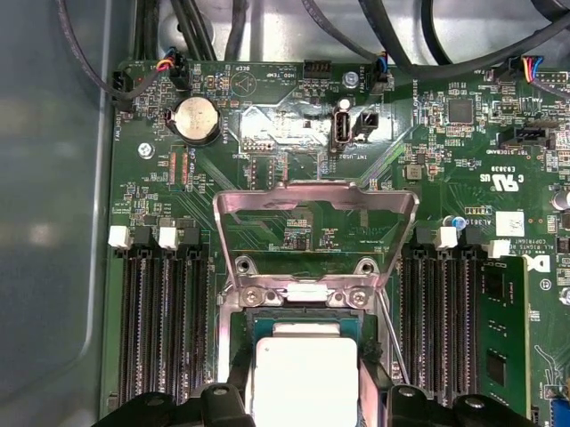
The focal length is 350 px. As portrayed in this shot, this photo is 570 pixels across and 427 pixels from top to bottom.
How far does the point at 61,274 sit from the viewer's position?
0.133 meters

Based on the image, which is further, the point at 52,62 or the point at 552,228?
the point at 552,228

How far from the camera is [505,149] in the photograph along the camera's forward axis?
164mm

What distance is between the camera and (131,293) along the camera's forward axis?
0.515 feet

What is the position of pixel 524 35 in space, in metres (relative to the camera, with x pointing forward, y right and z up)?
(0.182, 0.125, 0.096)

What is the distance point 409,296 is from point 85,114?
0.160 metres

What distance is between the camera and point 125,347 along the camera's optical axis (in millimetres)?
156

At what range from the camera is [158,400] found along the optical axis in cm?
9.7

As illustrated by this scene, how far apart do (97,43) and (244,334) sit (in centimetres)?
14.5

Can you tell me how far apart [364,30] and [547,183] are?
0.383 feet

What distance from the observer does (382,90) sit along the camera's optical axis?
0.163 m

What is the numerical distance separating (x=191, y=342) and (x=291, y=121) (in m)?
0.111

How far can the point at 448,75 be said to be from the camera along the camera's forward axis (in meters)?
0.156

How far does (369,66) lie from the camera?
0.548ft

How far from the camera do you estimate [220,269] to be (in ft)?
0.527

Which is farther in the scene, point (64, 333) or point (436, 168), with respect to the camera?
point (436, 168)

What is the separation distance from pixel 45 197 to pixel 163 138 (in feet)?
0.191

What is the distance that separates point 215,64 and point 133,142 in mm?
54

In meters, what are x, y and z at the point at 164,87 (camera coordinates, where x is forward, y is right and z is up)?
(0.166, -0.057, 0.062)

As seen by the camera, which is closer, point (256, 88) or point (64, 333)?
point (64, 333)

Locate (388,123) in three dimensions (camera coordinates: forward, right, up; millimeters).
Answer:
(166, 49, 45)
